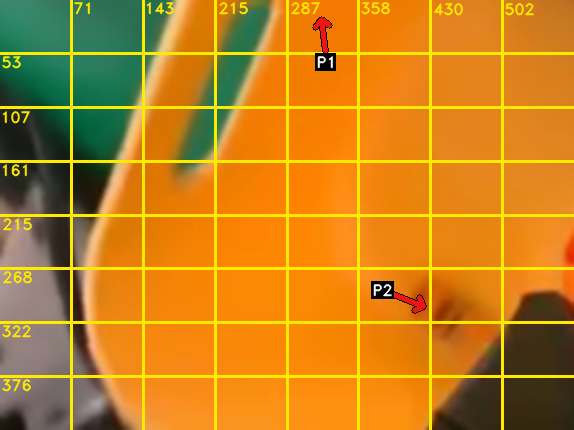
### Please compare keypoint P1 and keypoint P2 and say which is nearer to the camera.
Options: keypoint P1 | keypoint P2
keypoint P1

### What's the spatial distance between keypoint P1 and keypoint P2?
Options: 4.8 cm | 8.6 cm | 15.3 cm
8.6 cm

